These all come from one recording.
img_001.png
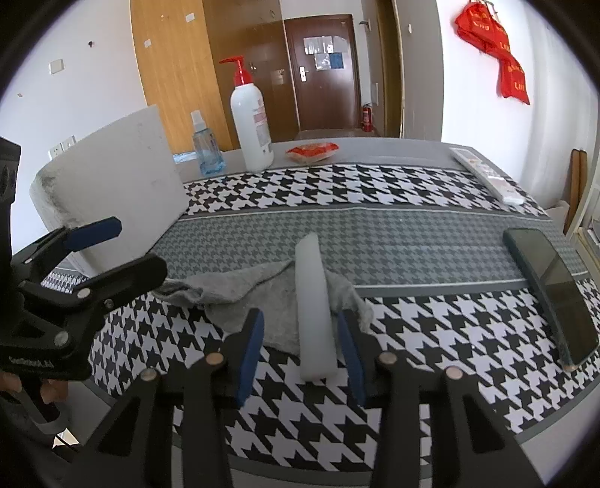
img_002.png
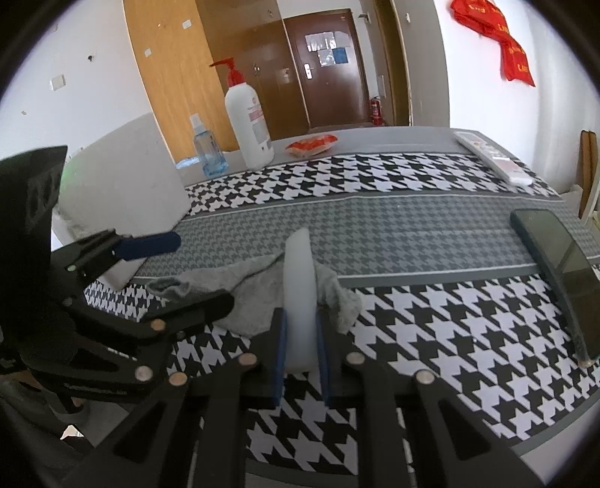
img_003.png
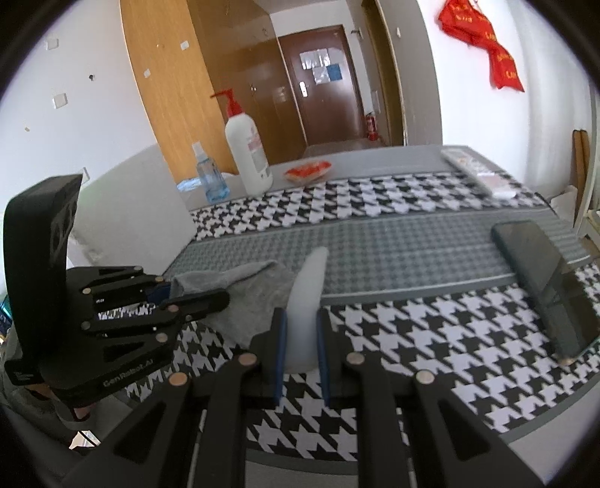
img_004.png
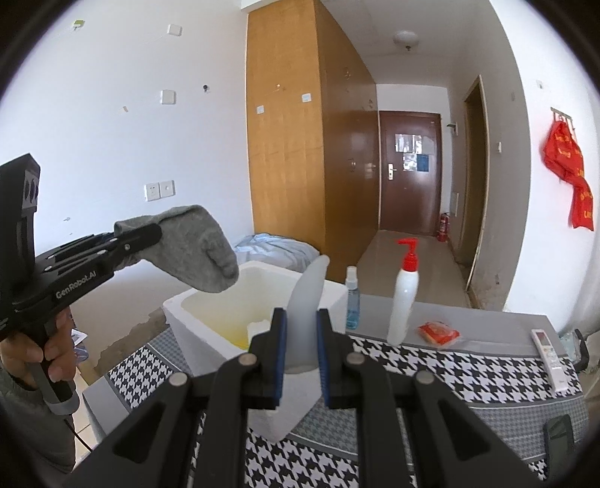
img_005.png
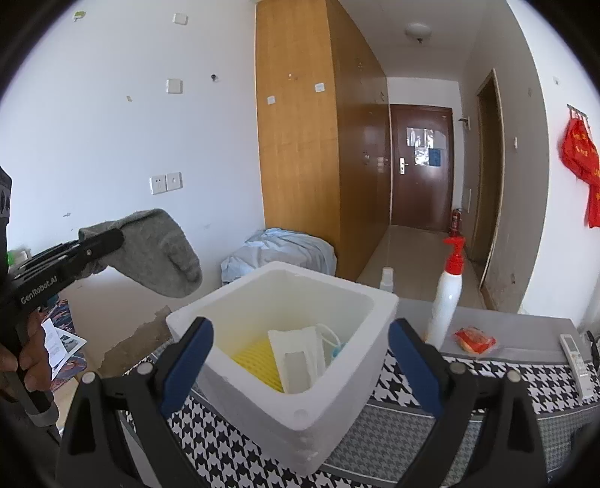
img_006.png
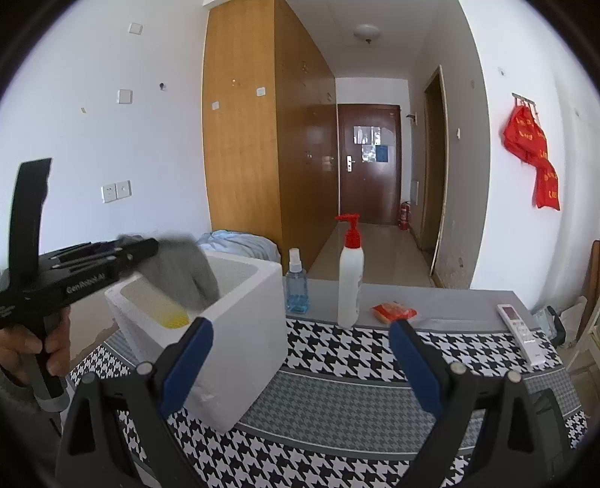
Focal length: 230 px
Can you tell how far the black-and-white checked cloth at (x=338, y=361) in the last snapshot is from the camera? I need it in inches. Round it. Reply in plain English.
The camera sees the black-and-white checked cloth at (x=338, y=361) in the last snapshot at a depth of 13in.
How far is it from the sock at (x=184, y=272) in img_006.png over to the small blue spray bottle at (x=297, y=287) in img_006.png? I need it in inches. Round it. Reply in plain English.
The direct distance between the sock at (x=184, y=272) in img_006.png and the small blue spray bottle at (x=297, y=287) in img_006.png works out to 9in.
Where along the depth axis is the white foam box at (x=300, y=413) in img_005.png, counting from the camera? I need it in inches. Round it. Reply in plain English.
The range from the camera to the white foam box at (x=300, y=413) in img_005.png is 4in.
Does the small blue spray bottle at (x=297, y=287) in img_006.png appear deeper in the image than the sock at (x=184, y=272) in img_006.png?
Yes
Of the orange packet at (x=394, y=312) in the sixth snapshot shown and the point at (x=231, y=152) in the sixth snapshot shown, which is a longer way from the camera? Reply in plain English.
Of the orange packet at (x=394, y=312) in the sixth snapshot shown and the point at (x=231, y=152) in the sixth snapshot shown, the more remote from the camera is the point at (x=231, y=152) in the sixth snapshot shown.
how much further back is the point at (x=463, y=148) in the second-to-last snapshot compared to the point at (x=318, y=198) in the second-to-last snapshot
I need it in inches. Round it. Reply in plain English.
Taking the point at (x=318, y=198) in the second-to-last snapshot as the reference, the point at (x=463, y=148) in the second-to-last snapshot is farther away by 44in.
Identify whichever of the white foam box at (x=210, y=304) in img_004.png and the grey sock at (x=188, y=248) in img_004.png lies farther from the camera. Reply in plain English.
Of the white foam box at (x=210, y=304) in img_004.png and the grey sock at (x=188, y=248) in img_004.png, the one farther from the camera is the white foam box.
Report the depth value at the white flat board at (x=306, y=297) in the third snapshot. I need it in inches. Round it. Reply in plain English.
From the lens, the white flat board at (x=306, y=297) in the third snapshot is about 5in away.
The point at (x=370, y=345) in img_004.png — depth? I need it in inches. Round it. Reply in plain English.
The camera is separated from the point at (x=370, y=345) in img_004.png by 15in.
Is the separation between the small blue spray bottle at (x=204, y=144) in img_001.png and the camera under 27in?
Yes
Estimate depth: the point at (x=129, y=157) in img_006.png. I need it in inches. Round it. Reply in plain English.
From the lens, the point at (x=129, y=157) in img_006.png is about 35in away.
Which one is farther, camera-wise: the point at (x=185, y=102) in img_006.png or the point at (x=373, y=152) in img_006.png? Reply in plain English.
Of the pair the point at (x=185, y=102) in img_006.png and the point at (x=373, y=152) in img_006.png, the one farther out is the point at (x=373, y=152) in img_006.png.
